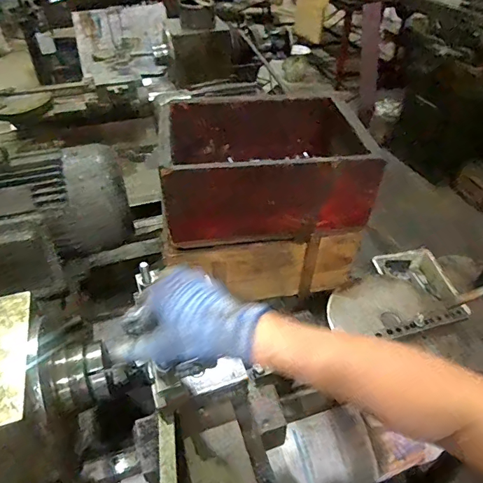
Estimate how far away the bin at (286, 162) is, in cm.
73.9
